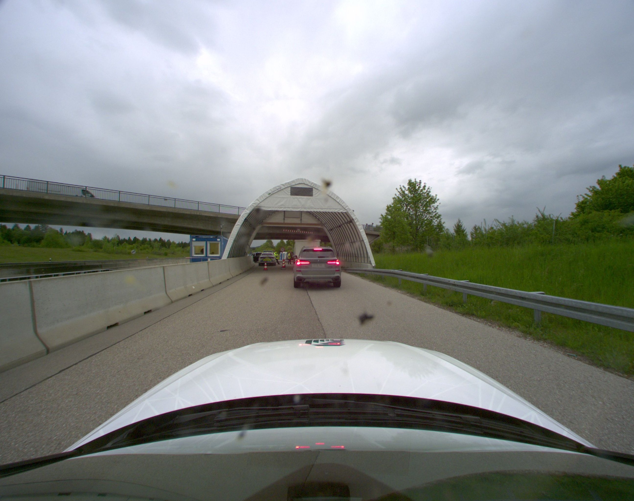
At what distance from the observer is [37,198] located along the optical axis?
844 inches

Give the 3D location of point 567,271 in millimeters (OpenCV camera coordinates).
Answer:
(6877, 611, 6635)

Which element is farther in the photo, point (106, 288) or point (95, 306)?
point (106, 288)

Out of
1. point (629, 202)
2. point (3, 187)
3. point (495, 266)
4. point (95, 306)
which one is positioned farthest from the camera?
point (3, 187)

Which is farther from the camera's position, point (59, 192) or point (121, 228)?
point (121, 228)

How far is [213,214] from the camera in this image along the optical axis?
30.2 m

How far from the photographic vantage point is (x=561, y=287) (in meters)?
6.27

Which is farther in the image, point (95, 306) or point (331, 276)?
point (331, 276)

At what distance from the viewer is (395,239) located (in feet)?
86.5

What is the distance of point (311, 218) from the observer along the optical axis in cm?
2712

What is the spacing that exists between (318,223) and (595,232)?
21.0 metres

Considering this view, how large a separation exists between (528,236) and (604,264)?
11177 millimetres

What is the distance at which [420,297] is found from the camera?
7809mm

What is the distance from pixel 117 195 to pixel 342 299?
28.9m

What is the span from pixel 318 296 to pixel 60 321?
5.96 m

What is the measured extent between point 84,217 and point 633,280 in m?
42.4

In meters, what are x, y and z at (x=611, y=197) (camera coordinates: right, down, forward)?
(16.17, -2.85, 13.24)

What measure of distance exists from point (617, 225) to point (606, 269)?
264 inches

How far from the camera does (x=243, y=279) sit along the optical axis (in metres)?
13.4

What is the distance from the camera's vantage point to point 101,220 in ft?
95.9

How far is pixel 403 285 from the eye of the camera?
32.8 ft

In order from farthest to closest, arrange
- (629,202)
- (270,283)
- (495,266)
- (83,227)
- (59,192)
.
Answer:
(83,227) → (59,192) → (629,202) → (270,283) → (495,266)

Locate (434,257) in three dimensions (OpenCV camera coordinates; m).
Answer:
(6.09, 0.43, 12.78)
